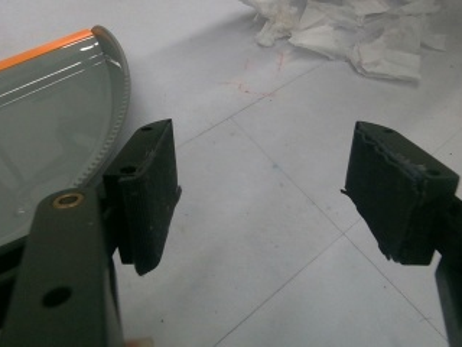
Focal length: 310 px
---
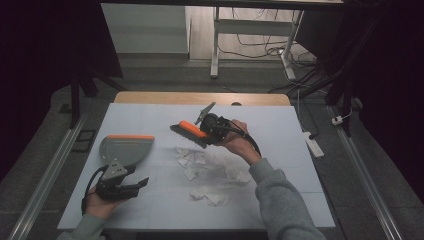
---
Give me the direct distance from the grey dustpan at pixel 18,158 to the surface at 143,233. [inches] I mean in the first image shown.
5.4 in
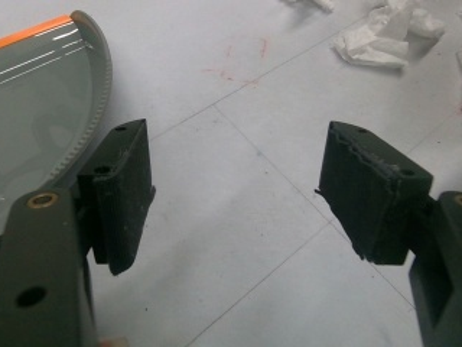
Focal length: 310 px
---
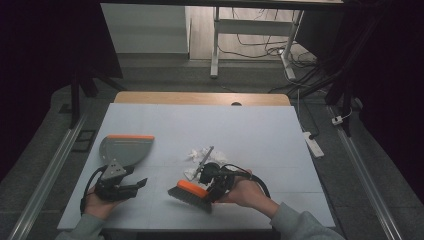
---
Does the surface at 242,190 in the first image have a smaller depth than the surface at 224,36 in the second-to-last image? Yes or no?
Yes
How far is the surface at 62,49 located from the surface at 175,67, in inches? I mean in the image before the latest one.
3.0 in
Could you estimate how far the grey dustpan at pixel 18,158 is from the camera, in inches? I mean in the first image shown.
7.0 in
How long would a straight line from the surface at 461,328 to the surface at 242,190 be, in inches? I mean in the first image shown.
4.5 in
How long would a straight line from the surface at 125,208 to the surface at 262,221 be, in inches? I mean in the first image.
3.5 in
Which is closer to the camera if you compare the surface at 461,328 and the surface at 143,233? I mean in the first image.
The surface at 461,328
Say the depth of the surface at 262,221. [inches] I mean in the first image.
6.2 in
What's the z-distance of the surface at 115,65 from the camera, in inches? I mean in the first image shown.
8.1 in
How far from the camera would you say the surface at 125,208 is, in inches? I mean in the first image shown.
3.2 in
